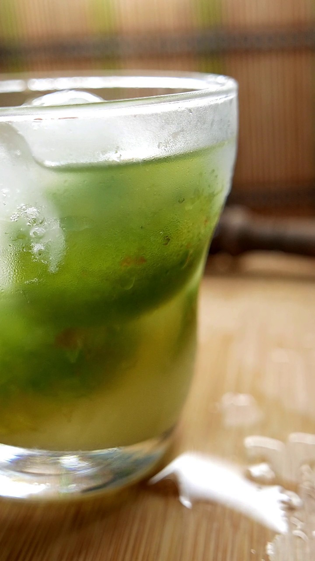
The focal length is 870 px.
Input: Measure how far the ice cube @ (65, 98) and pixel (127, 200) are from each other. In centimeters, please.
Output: About 4.8 centimeters.
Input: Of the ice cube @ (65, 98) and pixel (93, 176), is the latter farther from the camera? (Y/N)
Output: N.
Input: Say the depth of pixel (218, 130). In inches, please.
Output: About 8.9 inches.
